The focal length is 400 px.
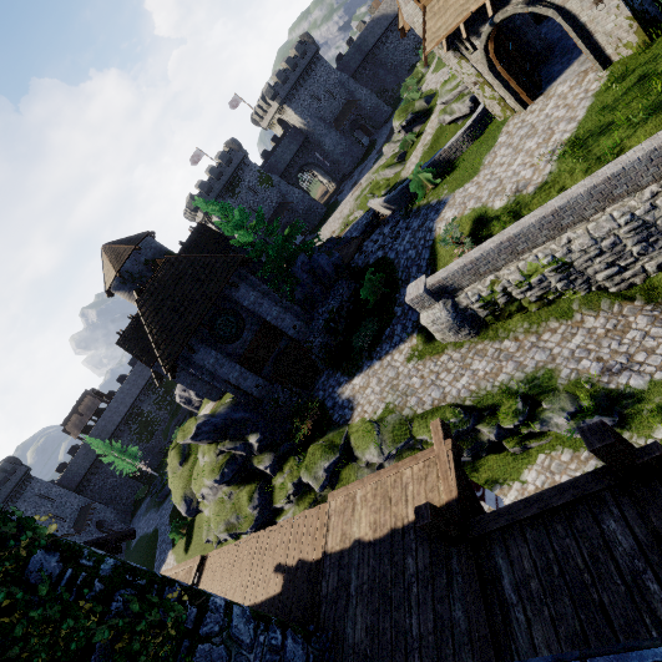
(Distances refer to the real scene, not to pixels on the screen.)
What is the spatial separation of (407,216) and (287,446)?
13.7 meters

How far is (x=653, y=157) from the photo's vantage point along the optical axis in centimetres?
1114

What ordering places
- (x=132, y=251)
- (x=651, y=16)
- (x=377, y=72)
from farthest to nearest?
(x=377, y=72) → (x=132, y=251) → (x=651, y=16)

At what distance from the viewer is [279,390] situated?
72.3ft

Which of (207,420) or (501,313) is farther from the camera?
(207,420)

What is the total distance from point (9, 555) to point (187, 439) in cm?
1540

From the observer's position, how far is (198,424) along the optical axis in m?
20.7

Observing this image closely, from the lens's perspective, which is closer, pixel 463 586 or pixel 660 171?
pixel 463 586

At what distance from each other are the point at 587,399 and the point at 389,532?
767 centimetres

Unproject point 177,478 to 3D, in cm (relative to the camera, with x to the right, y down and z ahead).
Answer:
(-1066, 1010, 2738)

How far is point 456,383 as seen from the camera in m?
16.0

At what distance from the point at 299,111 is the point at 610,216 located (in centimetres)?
5614

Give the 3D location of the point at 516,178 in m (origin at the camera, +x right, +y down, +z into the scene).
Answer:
(6.94, -5.77, 15.26)

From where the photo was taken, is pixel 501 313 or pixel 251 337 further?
pixel 251 337

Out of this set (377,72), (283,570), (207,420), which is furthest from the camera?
(377,72)

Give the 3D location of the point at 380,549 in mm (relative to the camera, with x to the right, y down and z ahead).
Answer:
(1015, 4572, 8700)

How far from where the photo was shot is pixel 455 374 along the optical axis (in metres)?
16.3

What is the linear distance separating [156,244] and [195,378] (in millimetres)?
11281

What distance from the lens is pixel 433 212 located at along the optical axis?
19.5 m

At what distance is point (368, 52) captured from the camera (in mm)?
61605

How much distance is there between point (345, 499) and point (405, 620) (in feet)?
10.8

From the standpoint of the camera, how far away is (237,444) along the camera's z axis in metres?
20.8

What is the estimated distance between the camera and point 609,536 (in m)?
5.80
